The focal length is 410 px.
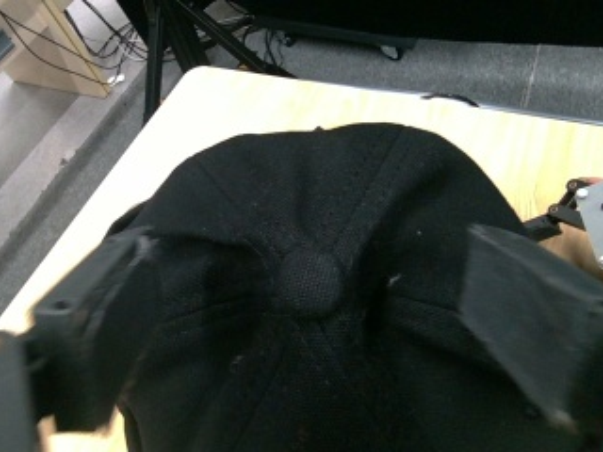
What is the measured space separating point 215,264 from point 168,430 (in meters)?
0.055

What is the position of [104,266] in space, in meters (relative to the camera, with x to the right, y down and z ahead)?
(-0.038, 0.008, 0.076)

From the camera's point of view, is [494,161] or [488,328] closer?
[488,328]

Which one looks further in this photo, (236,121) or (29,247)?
(29,247)

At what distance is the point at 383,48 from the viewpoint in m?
1.378

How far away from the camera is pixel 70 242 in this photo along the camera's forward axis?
44.7 centimetres

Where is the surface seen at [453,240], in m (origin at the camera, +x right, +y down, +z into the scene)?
(0.040, 0.004, 0.112)

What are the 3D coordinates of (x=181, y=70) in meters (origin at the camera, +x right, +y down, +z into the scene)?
(-0.476, -0.617, 1.586)

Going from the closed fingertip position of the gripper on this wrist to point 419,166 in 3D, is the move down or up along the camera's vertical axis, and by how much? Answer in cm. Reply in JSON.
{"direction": "up", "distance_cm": 2.6}

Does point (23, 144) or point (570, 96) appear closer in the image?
point (570, 96)

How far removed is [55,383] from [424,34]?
143.8 centimetres

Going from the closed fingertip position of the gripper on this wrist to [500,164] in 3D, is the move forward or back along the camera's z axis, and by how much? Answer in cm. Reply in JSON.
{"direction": "forward", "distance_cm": 29.7}

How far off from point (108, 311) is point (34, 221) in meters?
1.462

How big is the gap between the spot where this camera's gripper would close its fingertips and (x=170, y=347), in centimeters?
4.3

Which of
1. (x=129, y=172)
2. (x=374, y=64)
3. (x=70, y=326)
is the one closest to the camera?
(x=70, y=326)

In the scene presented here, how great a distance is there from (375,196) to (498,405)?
0.197ft

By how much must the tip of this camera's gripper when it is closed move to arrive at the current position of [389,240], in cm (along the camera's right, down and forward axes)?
(2.5, -0.3, 0.6)

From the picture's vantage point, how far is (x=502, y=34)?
122.9cm

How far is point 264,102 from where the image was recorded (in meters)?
0.515

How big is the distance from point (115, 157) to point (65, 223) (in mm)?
281

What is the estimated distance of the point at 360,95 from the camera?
0.493 meters

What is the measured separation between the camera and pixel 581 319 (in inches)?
2.67

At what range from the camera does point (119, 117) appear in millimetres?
1469

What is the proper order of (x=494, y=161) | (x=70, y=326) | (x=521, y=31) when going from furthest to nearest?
(x=521, y=31)
(x=494, y=161)
(x=70, y=326)

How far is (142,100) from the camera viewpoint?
1491 mm

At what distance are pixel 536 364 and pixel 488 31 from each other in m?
1.386

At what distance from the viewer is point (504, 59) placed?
1.316 m
